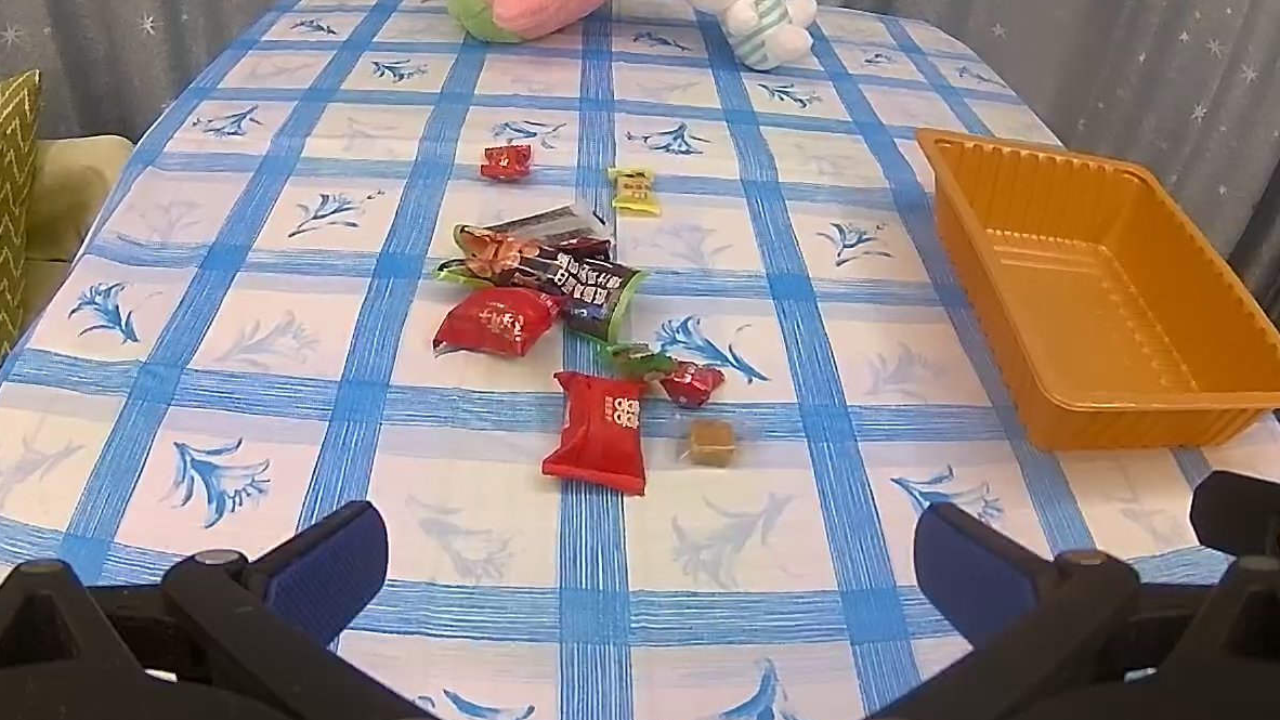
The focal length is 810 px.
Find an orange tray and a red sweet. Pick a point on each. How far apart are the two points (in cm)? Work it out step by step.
Orange tray: pixel (1121, 334), depth ~ 49.3 cm
Red sweet: pixel (598, 441), depth ~ 35.9 cm
Difference across the image ~ 35.1 cm
Depth difference = 49.3 - 35.9 = 13.4 cm
Straight-line distance = sqrt(difference across the image**2 + depth difference**2) = sqrt(35.1**2 + 13.4**2) = 37.6 cm
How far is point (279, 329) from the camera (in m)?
0.41
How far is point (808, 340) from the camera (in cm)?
45.3
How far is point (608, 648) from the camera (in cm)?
30.0
